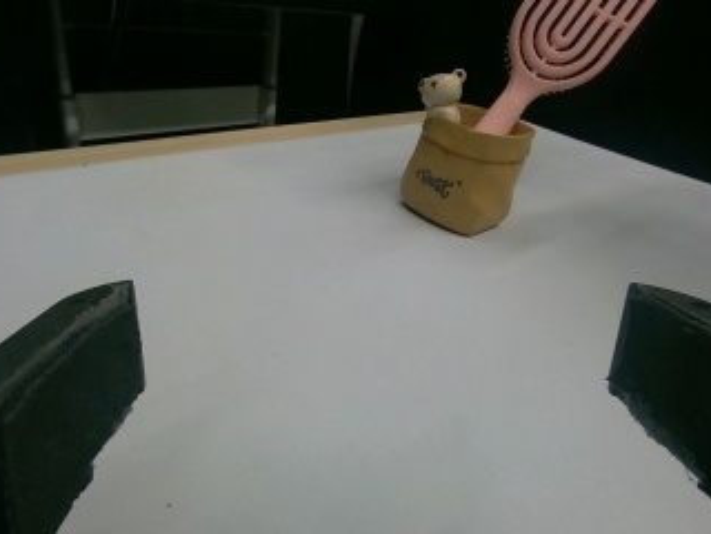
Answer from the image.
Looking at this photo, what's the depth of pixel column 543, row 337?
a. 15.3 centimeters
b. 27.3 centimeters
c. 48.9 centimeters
b.
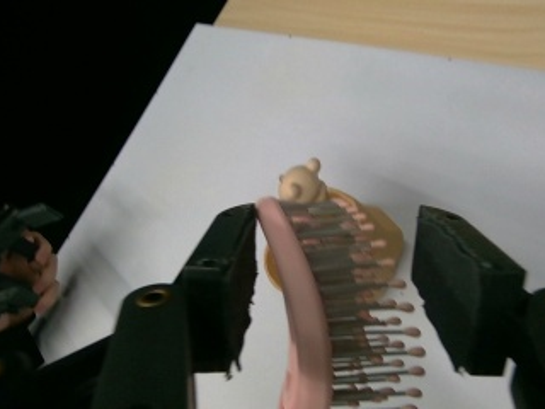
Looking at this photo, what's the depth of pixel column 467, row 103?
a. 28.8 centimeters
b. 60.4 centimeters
a.
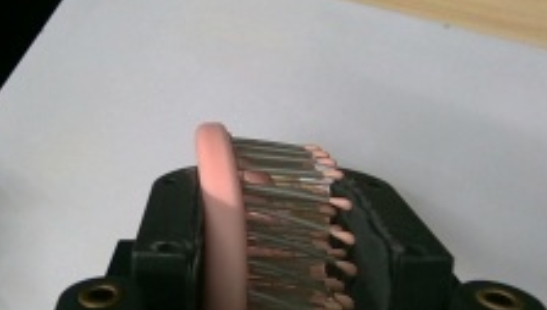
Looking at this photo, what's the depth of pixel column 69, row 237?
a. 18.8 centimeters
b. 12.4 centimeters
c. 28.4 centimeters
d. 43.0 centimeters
d.
